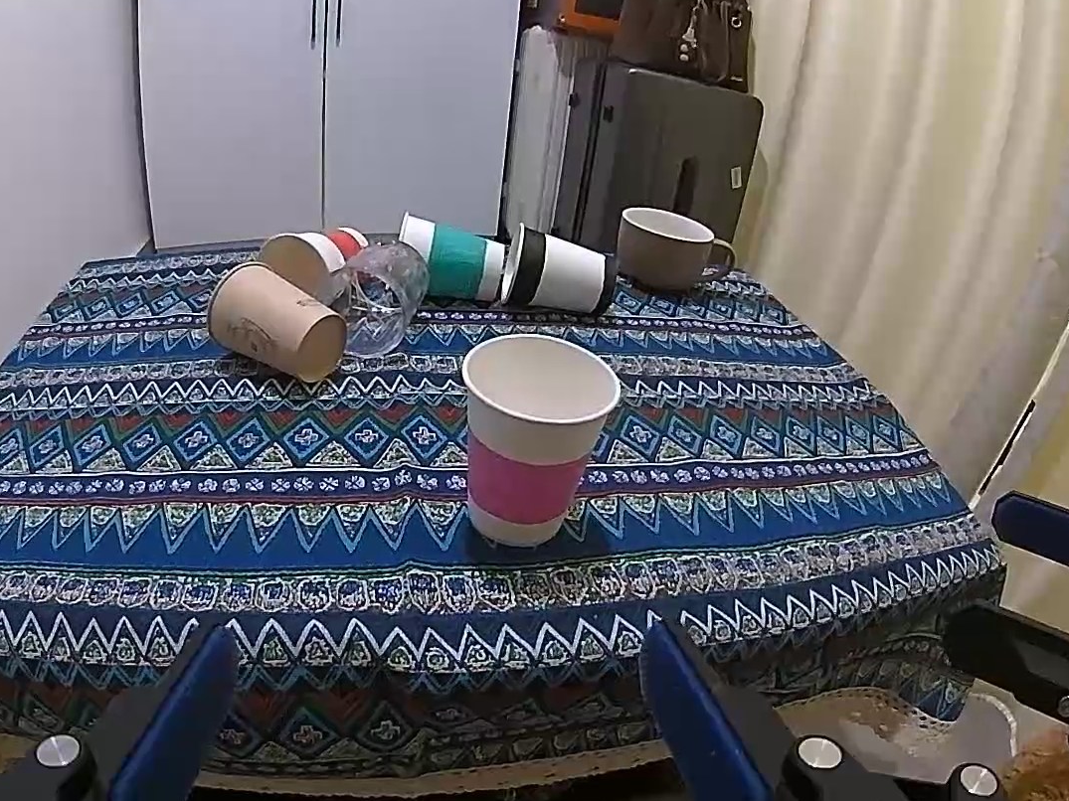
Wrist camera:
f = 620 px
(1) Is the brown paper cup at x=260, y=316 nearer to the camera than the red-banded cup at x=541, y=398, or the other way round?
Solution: The red-banded cup
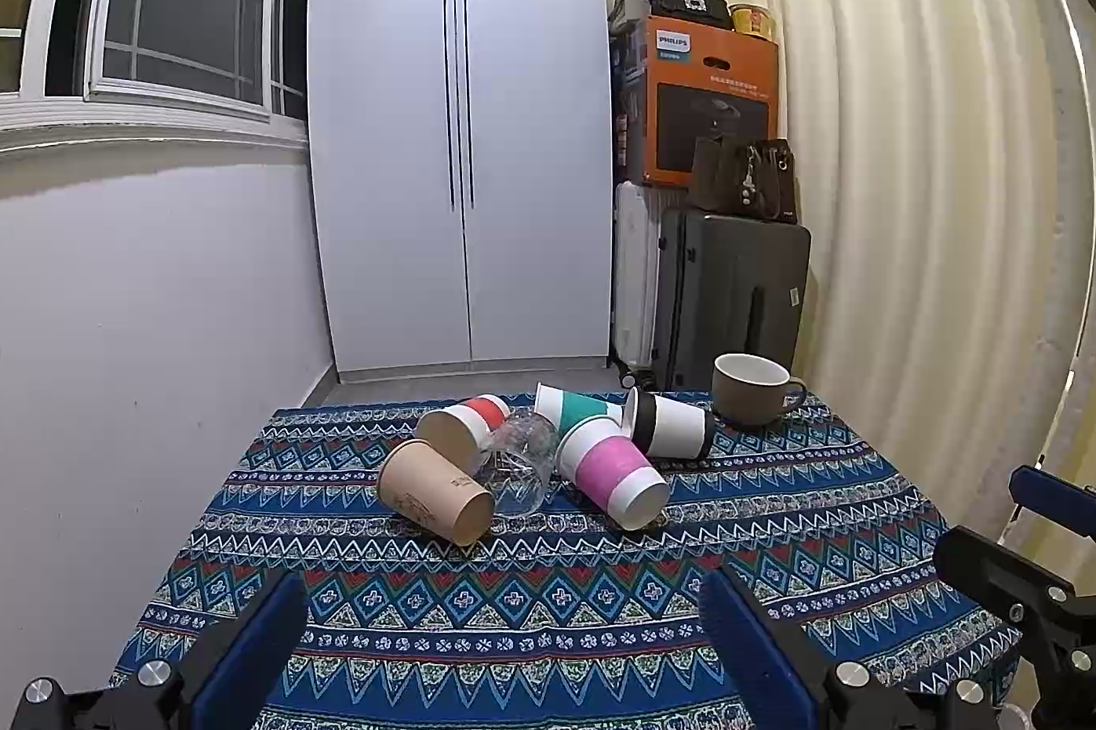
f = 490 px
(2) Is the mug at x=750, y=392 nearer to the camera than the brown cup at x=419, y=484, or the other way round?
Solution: The brown cup
